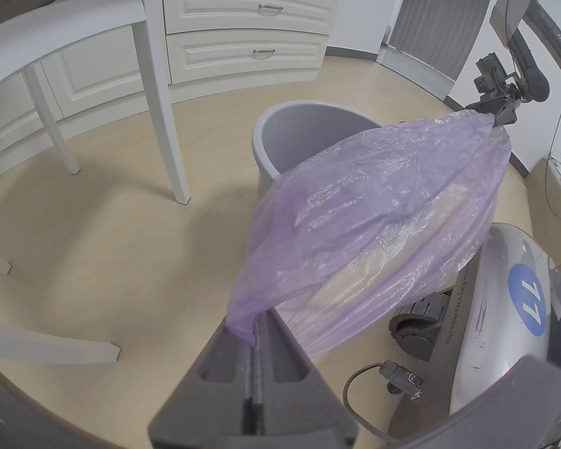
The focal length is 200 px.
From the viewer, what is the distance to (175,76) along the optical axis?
1.735 ft

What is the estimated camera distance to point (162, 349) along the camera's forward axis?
0.261 meters

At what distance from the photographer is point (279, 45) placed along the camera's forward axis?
0.656 metres

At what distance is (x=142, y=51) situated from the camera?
0.148 meters

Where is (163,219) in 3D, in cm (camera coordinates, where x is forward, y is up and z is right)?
(37.6, 0.6, -24.4)

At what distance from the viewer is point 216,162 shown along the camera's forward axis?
0.491m

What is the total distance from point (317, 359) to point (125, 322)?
0.329m

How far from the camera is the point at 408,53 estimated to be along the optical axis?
12.622 ft

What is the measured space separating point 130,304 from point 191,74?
74.8 centimetres

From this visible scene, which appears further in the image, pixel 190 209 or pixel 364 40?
pixel 364 40

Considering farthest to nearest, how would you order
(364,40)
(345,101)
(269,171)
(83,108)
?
1. (364,40)
2. (345,101)
3. (83,108)
4. (269,171)

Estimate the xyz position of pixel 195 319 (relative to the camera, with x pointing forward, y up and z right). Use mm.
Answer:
(300, -161, -137)

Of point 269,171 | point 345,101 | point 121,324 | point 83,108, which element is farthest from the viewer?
point 345,101

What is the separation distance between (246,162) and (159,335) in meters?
0.439

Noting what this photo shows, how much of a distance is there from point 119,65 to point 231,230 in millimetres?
630

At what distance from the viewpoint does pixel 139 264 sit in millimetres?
319

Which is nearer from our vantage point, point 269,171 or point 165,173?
point 269,171

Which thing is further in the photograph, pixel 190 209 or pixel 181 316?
pixel 190 209

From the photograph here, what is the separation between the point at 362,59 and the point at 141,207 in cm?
256.6

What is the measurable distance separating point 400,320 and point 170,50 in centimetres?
92.9

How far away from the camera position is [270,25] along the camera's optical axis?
556 mm

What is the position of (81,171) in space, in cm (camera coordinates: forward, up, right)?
(38.1, 13.6, -55.2)

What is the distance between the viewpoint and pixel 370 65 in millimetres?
1606
